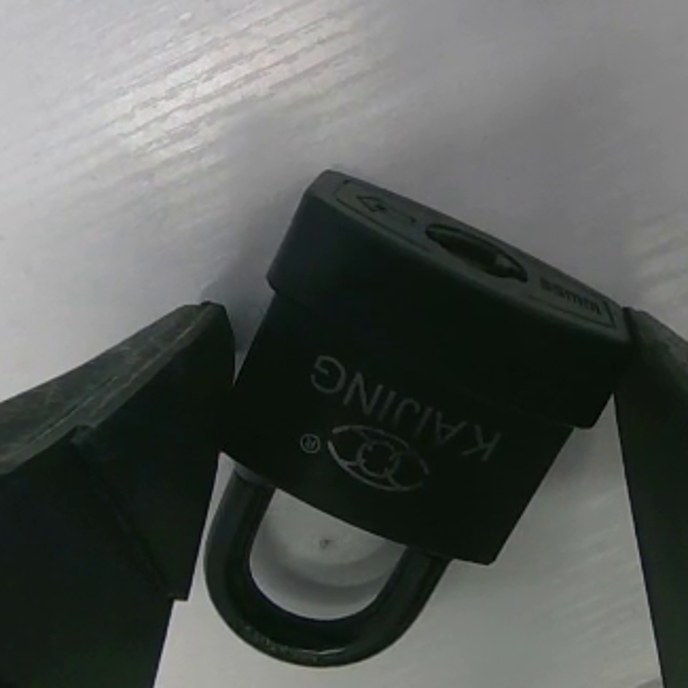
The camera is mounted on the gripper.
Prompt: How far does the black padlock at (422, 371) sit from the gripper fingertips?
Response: About 2.7 centimeters from the black padlock at (422, 371).

